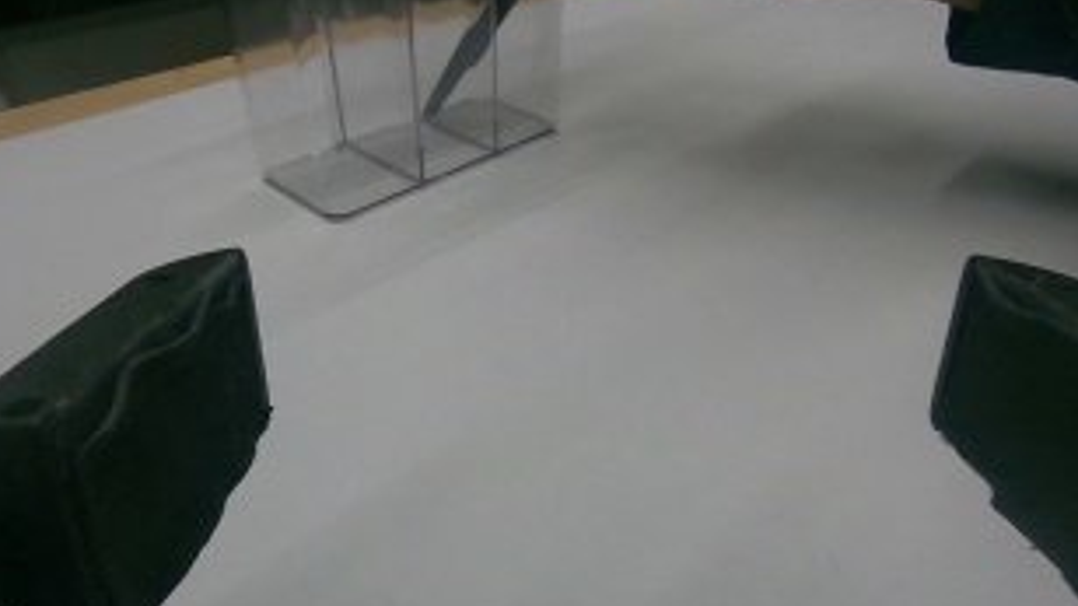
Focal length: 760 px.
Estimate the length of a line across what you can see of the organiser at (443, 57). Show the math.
Real size ≈ 13.4 cm
Edges: (236, 57), (558, 57)
Apparent size = 558 - 236 = 322 px
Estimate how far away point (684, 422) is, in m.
0.207
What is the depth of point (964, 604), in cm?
16.2
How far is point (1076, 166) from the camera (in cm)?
34.5
